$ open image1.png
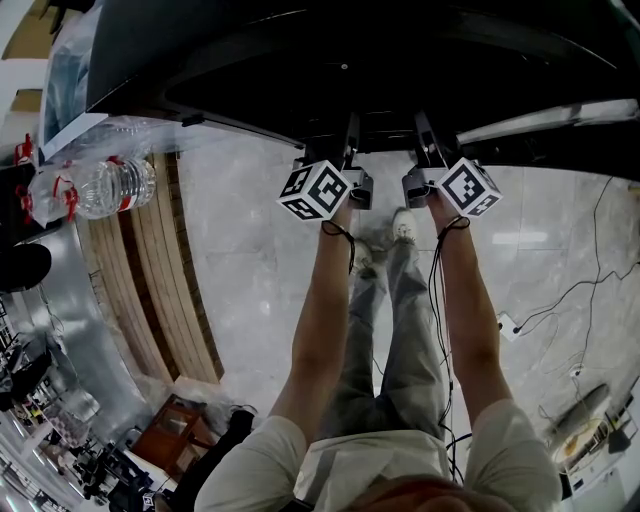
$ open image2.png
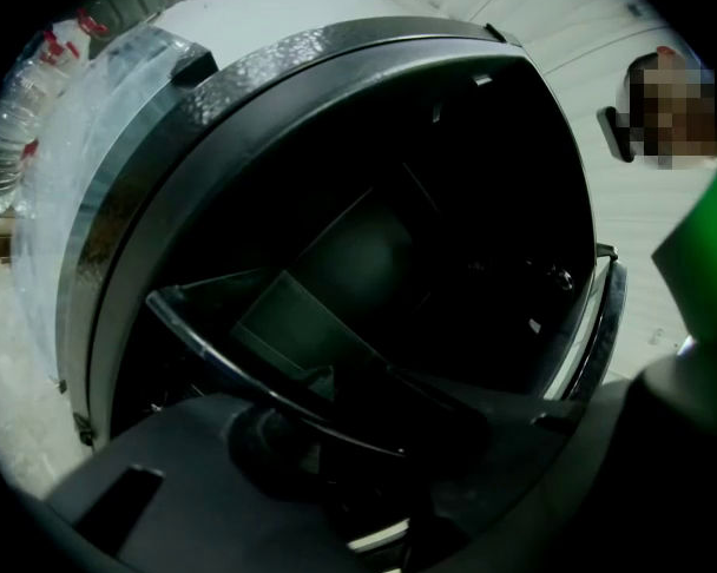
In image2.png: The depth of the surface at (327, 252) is 0.336 m.
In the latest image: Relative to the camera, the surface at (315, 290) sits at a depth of 0.348 m.
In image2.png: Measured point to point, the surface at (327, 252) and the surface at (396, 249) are 0.149 m apart.
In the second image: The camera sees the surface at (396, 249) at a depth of 0.375 m.
